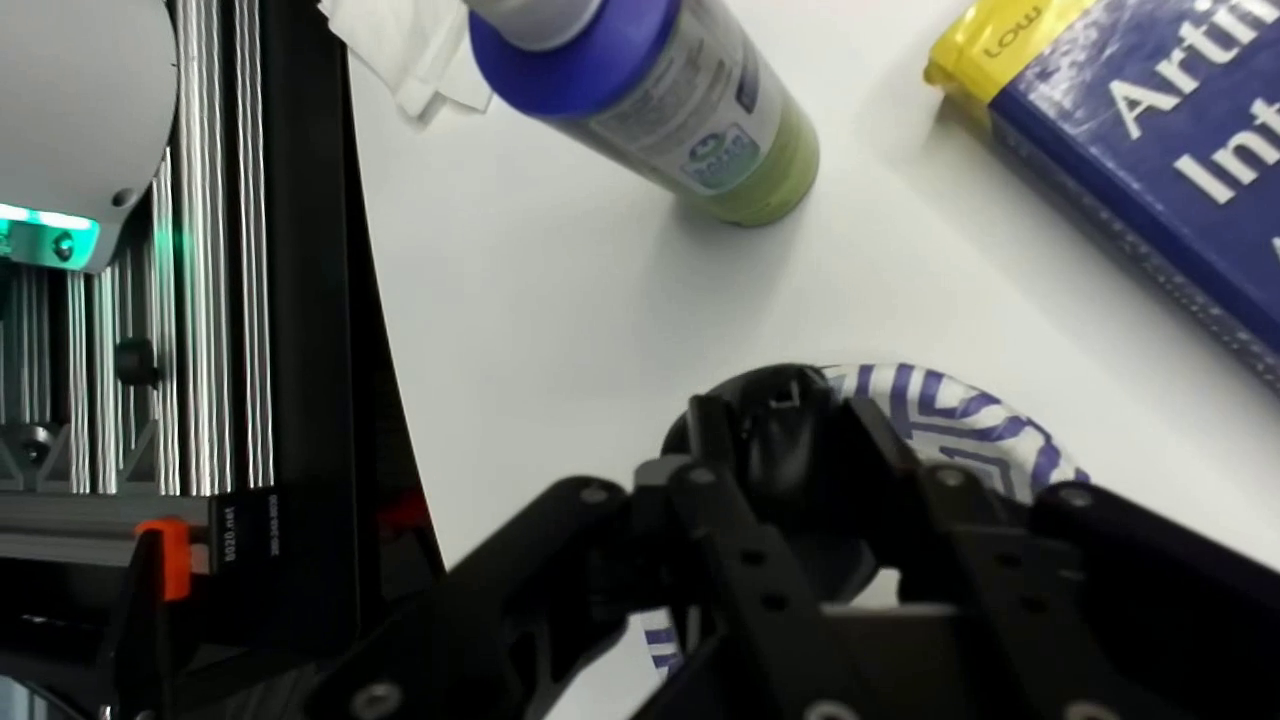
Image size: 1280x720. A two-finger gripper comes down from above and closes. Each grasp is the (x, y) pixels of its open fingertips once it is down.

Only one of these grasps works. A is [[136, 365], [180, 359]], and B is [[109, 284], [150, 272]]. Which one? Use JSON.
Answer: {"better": "A", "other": "misses"}

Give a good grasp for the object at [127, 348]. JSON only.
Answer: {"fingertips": [[157, 417], [163, 308]]}

